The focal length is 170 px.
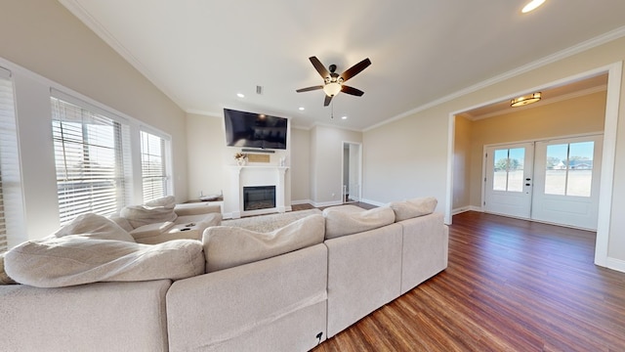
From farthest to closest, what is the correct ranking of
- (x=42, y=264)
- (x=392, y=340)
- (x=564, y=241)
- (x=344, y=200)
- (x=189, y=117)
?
(x=344, y=200), (x=189, y=117), (x=564, y=241), (x=392, y=340), (x=42, y=264)

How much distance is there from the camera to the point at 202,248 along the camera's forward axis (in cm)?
97

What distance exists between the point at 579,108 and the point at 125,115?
7562 mm

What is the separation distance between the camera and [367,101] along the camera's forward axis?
3.66m

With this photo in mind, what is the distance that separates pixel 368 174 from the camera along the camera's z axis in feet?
18.7

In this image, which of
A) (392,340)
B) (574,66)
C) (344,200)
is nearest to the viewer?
(392,340)

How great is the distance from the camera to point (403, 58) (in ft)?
7.57

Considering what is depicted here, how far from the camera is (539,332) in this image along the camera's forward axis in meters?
1.27

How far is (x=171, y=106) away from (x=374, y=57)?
3.77 metres

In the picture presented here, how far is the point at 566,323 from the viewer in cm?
135

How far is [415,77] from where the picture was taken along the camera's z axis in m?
2.78

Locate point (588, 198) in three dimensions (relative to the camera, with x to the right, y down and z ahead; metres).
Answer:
(5.28, 0.44, 3.29)

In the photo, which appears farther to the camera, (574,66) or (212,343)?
(574,66)

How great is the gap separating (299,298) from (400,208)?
4.33 feet

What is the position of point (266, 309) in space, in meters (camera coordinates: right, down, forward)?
(-0.26, 0.76, 0.98)

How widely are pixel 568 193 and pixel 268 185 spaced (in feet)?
21.2

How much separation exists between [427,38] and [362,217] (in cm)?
218

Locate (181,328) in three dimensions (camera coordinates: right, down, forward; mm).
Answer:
(-613, 709, 803)

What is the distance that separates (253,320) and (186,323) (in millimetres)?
317

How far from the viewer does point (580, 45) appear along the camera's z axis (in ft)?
6.89

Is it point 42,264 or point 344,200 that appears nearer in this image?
point 42,264

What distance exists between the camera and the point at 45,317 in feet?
2.29

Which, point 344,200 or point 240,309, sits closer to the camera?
point 240,309
